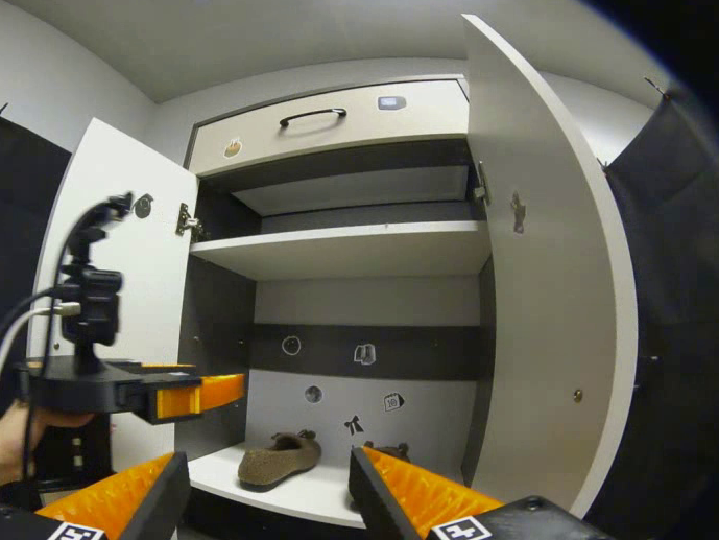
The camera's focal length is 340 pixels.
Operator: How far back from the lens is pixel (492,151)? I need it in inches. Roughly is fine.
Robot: 14 inches
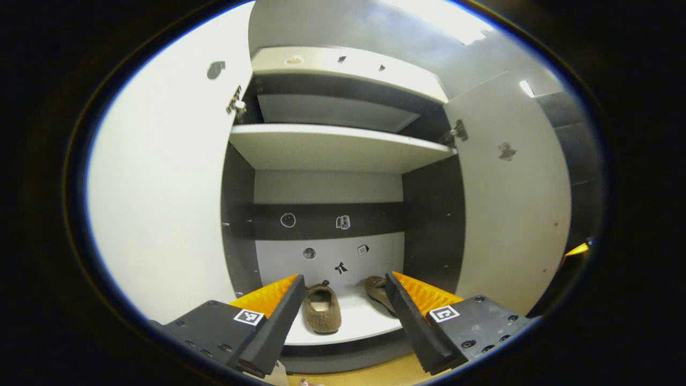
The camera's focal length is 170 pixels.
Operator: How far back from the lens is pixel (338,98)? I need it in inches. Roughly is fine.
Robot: 15 inches
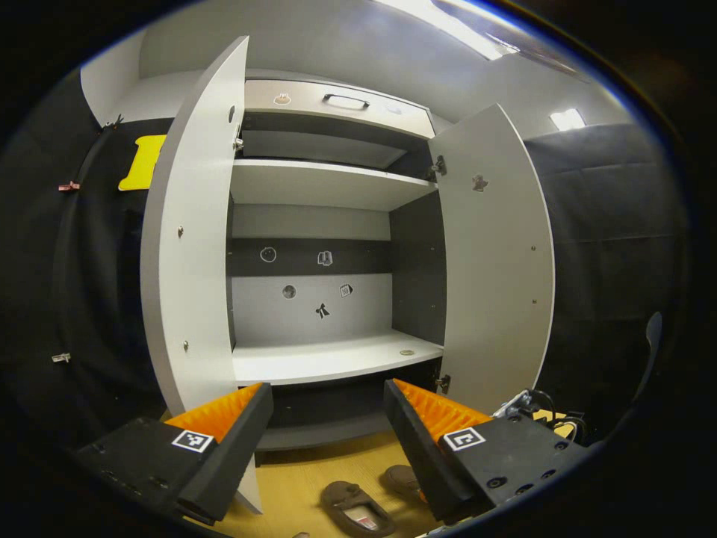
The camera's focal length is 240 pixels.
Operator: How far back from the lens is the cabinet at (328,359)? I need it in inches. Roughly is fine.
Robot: 19 inches
